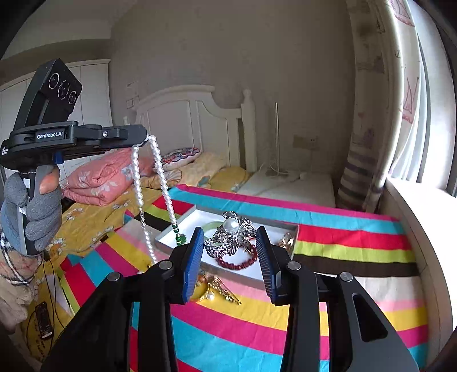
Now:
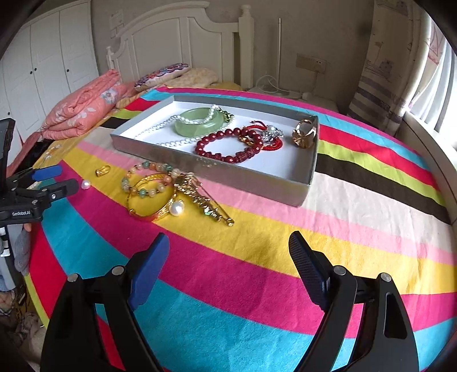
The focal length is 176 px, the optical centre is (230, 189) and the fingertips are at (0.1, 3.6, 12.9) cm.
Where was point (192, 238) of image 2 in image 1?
[219, 311]
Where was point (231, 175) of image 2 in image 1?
[239, 278]
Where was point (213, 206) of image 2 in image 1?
[230, 295]
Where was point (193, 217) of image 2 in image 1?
[219, 301]
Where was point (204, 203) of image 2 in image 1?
[225, 294]
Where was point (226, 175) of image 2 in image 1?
[236, 277]
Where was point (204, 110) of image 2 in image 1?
[220, 224]
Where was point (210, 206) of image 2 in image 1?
[228, 295]
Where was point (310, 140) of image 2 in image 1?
[289, 247]
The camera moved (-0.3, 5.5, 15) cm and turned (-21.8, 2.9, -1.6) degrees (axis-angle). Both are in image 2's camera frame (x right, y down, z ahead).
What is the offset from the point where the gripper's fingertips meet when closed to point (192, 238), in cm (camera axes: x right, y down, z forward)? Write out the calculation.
Match in image 1: (219, 311)
Lens distortion: large, but it mostly cancels out here
Without the rotation = (219, 311) rotated by (21.8, -2.9, 1.6) degrees = (210, 229)
Parallax in x = 210 - 192 = 18 px
Pixels from centre = 210 - 230 = -20 px
Depth = (focal length * move right - pixels from centre * move ahead) / parallax = (176 * (-0.3) - (-20) * 15) / 18 = (-52.8 - (-300)) / 18 = 247.2 / 18 = 13.7 cm
Right of the camera ≈ -3.0 cm
Down from the camera ≈ 4.0 cm
From the fingertips = (right, down, depth) - fingertips = (-3.0, 4.0, 13.7) - (0.1, 3.6, 12.9) = (-3.1, 0.4, 0.8) cm
Between the fingers? maybe
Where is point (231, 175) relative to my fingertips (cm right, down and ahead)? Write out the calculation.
Match in image 1: (239, 278)
Lens distortion: too large to triangulate
Depth by eye ≈ 17.1 cm
Right of the camera = (x - centre x) * depth / focal length = (231 - 230) * 17.1 / 176 = 0.1 cm
Down from the camera = (y - centre y) * depth / focal length = (175 - 189) * 17.1 / 176 = -1.4 cm
From the fingertips = (right, down, depth) - fingertips = (0.1, -1.4, 17.1) - (0.1, 3.6, 12.9) = (0.0, -5.0, 4.2) cm
Between the fingers? no
